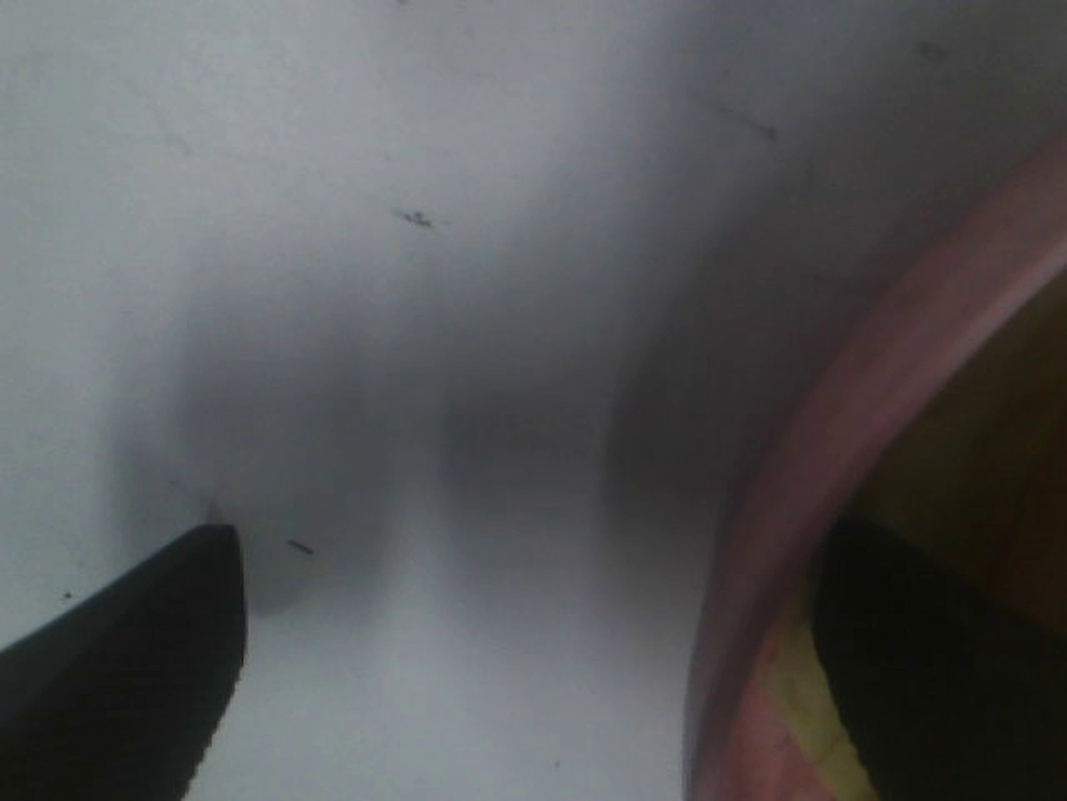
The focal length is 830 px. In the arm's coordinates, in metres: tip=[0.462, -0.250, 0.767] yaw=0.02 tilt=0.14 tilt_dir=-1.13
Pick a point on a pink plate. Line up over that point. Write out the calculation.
Pink plate: pixel (867, 434)
Where the gripper would land: (530, 545)
Error right in the image ~ 0.045 m
Error up in the image ~ 0.023 m
Image right, in the arm's axes = (cos(yaw), sin(yaw)) = (cos(0.02), sin(0.02)) = (1.000, 0.020)
Image up, in the arm's axes = (-sin(yaw), cos(yaw)) = (-0.020, 1.000)
Move = error right * image right + error up * image up = 0.045 * (1.000, 0.020) + 0.023 * (-0.020, 1.000) = (0.045, 0.024) m
Goal = tip + move = (0.462, -0.250) + (0.045, 0.024) = (0.507, -0.226) m
Distance to move = sqrt(0.045**2 + 0.024**2) = 0.051 m
Lined up already (within 0.02 m)? 0.051 >= 0.02, so no
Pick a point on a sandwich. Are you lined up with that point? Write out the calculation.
Sandwich: pixel (992, 419)
Where the gripper would land: (530, 545)
Error right in the image ~ 0.063 m
Error up in the image ~ 0.026 m
Image right, in the arm's axes = (cos(yaw), sin(yaw)) = (cos(0.02), sin(0.02)) = (1.000, 0.020)
Image up, in the arm's axes = (-sin(yaw), cos(yaw)) = (-0.020, 1.000)
Move = error right * image right + error up * image up = 0.063 * (1.000, 0.020) + 0.026 * (-0.020, 1.000) = (0.062, 0.027) m
Goal = tip + move = (0.462, -0.250) + (0.062, 0.027) = (0.524, -0.223) m
Distance to move = sqrt(0.062**2 + 0.027**2) = 0.068 m
Lined up (within 0.02 m)? 0.068 >= 0.02, so no
